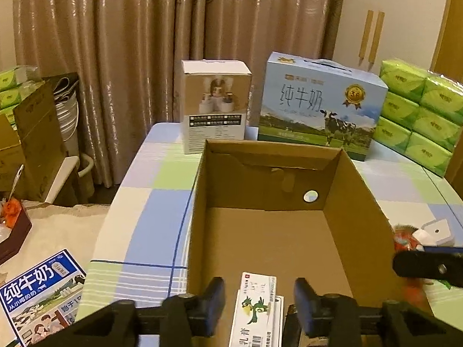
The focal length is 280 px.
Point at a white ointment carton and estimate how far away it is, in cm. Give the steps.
Position in the image: (256, 323)
Opposite edges: (233, 315), (274, 318)
Span in pixels = sqrt((274 - 233)^2 + (318 - 315)^2) = 41 px
True span ≈ 4.2 cm
Depth = focal length * true span / span in pixels = 280 * 4.2 / 41 = 28.7 cm
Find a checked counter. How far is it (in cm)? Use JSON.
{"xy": [148, 217], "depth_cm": 43.7}
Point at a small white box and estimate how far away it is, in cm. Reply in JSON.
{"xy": [216, 104], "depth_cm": 52.7}
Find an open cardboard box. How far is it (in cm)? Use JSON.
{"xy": [359, 209], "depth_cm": 36.4}
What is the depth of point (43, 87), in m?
0.81
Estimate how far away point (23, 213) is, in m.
0.67
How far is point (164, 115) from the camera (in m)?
1.44
